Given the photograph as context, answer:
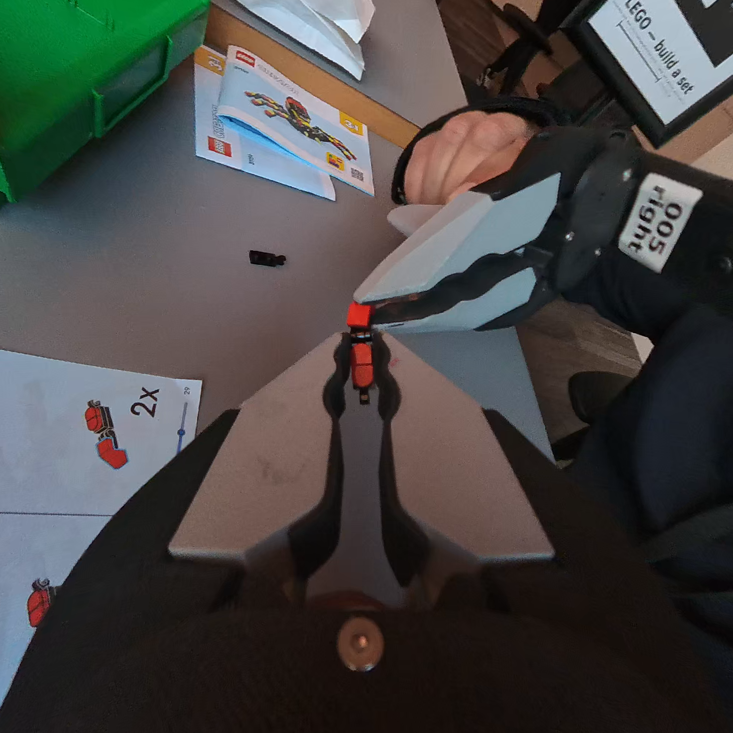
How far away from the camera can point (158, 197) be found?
9.01 inches

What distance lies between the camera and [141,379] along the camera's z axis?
179 mm

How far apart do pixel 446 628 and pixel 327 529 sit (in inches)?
1.10

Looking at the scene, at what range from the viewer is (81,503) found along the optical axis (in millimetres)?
145

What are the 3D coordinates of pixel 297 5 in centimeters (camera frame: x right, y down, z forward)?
(-5.6, -29.1, 31.9)

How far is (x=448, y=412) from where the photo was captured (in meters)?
0.094

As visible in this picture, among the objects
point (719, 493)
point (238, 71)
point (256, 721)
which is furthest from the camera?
point (238, 71)

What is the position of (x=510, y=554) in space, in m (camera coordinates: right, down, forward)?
(0.024, 0.031, 0.064)

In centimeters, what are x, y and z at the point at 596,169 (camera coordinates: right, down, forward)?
(10.1, -8.7, 17.4)

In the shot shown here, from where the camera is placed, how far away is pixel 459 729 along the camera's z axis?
1.67 inches

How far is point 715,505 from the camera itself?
0.275 metres

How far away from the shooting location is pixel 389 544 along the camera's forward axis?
7.9 centimetres

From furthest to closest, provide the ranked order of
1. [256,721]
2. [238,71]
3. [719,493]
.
[238,71], [719,493], [256,721]

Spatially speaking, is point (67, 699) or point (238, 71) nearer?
point (67, 699)

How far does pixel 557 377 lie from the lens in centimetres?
174.6

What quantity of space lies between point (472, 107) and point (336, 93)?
0.689 feet

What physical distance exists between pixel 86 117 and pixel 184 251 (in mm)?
69

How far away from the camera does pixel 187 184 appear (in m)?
0.245

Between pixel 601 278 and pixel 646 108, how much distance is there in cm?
38.5

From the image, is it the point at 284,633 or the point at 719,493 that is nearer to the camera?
the point at 284,633

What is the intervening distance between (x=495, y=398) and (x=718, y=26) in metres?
0.584

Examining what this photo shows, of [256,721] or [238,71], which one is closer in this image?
[256,721]

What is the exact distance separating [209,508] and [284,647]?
0.099 feet
